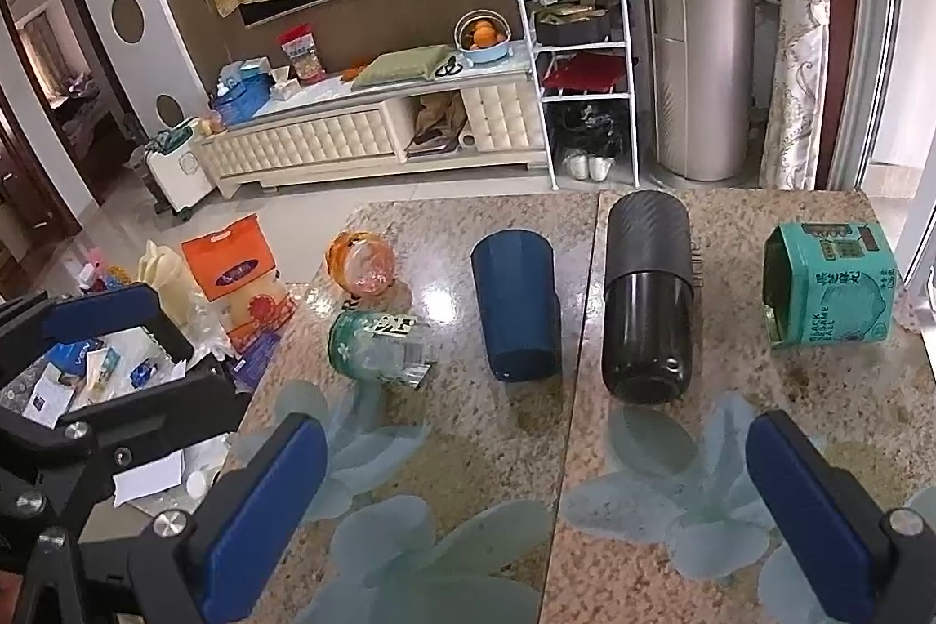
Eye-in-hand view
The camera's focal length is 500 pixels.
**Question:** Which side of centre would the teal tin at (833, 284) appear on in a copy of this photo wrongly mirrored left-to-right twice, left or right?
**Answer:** right

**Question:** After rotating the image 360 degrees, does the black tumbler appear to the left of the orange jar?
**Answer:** no

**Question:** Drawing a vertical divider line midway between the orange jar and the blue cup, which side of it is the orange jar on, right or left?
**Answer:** left

